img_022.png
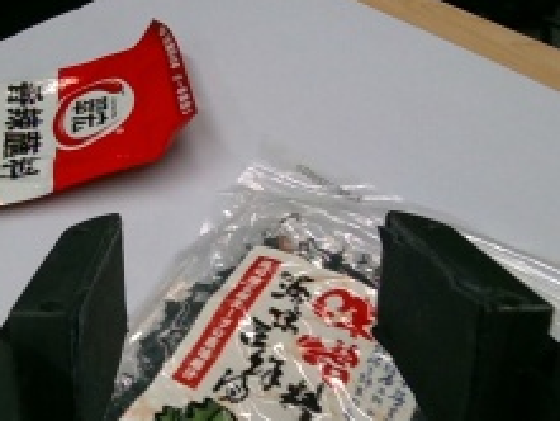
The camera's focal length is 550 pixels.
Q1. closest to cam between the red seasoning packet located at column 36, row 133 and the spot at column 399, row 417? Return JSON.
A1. {"answer": "spot at column 399, row 417"}

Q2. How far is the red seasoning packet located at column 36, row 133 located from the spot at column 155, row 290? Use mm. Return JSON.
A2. {"answer_mm": 168}

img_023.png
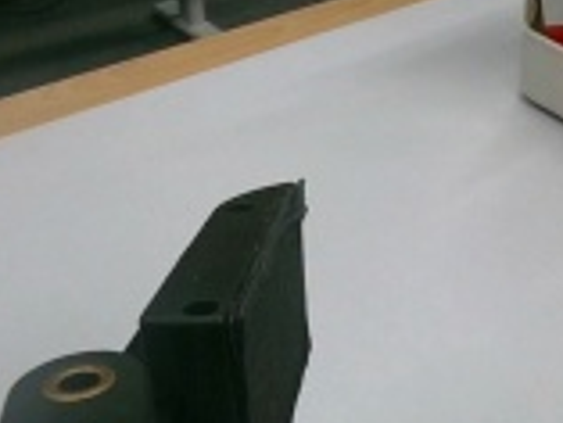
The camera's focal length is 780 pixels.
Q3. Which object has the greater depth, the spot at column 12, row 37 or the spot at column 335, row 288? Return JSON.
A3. {"answer": "spot at column 12, row 37"}

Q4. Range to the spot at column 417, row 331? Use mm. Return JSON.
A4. {"answer_mm": 334}

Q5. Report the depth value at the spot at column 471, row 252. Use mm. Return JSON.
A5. {"answer_mm": 375}

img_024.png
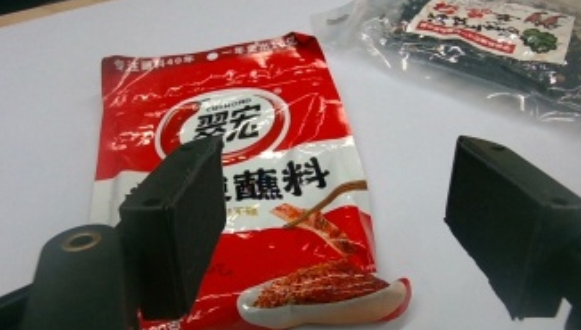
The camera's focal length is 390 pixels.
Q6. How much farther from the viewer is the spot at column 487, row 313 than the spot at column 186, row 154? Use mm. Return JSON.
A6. {"answer_mm": 71}

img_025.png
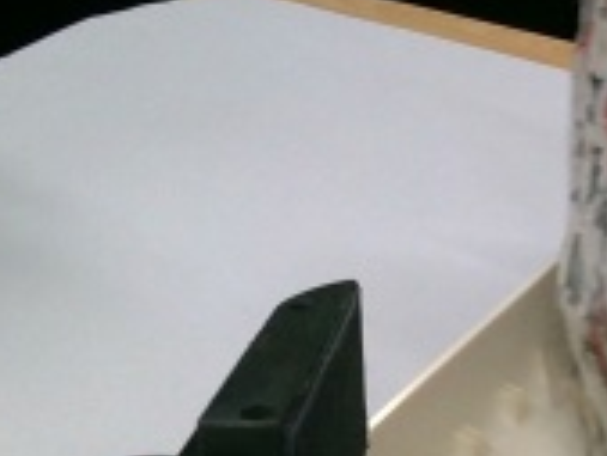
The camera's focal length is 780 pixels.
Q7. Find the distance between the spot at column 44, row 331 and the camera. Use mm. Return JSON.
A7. {"answer_mm": 408}

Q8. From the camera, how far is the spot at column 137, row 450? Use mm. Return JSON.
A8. {"answer_mm": 332}

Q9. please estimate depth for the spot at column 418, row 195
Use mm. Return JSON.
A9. {"answer_mm": 432}

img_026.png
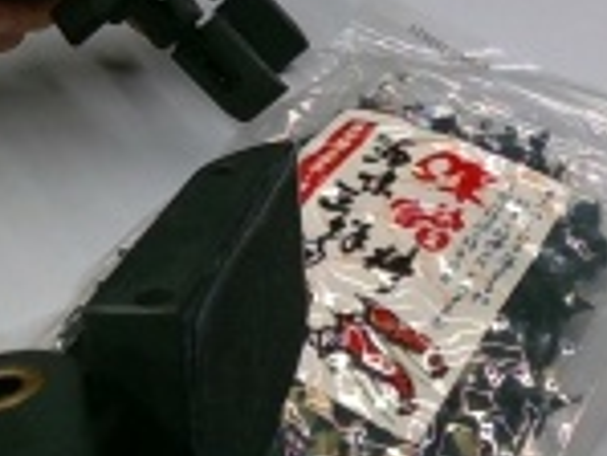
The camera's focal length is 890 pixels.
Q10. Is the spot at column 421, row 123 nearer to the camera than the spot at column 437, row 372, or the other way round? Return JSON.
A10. {"answer": "spot at column 437, row 372"}

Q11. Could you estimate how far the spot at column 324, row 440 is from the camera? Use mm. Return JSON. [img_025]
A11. {"answer_mm": 79}

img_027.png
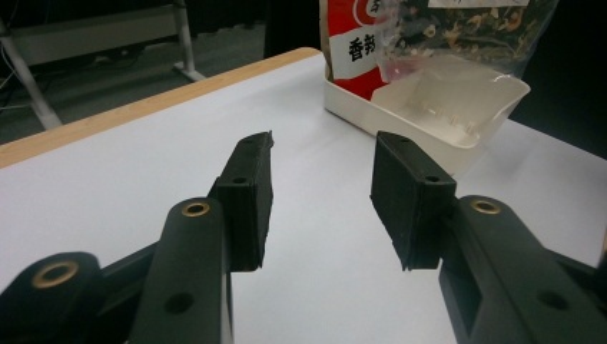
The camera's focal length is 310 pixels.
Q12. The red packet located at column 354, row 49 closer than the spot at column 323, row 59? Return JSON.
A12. {"answer": true}

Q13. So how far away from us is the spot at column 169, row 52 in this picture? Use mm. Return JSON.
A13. {"answer_mm": 2164}

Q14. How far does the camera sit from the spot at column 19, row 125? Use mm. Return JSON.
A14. {"answer_mm": 1428}

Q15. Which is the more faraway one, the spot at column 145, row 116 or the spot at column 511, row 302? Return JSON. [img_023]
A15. {"answer": "spot at column 145, row 116"}

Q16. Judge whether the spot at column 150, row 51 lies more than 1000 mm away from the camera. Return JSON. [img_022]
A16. {"answer": false}

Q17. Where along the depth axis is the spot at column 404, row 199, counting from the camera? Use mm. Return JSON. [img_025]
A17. {"answer_mm": 431}

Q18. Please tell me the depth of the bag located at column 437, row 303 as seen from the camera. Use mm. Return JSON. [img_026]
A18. {"answer_mm": 285}

